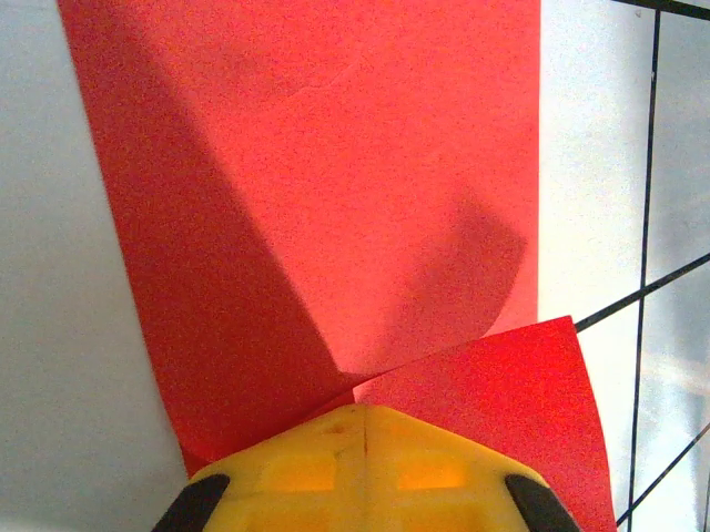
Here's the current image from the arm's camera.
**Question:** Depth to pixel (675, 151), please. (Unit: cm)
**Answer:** The camera is 16.5 centimetres from pixel (675, 151).

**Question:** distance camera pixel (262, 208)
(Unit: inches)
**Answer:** Roughly 3.0 inches.

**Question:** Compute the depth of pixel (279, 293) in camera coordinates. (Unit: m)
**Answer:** 0.081 metres or so.

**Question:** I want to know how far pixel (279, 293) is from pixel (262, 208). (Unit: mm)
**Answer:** Looks like 16 millimetres.

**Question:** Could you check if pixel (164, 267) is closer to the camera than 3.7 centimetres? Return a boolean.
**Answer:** False

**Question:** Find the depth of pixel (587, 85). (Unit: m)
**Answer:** I'd estimate 0.127 metres.

